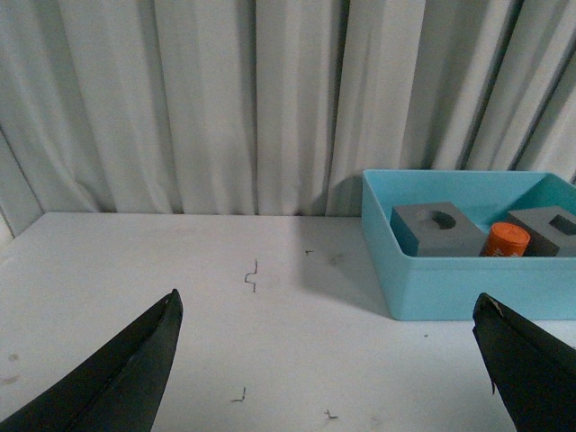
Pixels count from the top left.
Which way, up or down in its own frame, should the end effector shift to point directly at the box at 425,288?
Down.

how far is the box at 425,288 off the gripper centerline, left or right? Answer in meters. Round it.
Right 0.15 m.

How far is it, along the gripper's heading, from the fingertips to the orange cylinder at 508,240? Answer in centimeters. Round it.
Approximately 30 cm.

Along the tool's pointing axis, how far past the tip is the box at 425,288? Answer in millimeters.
Approximately 234 mm.

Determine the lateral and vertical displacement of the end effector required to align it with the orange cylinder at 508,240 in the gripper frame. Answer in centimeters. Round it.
Right 27 cm, down 18 cm.

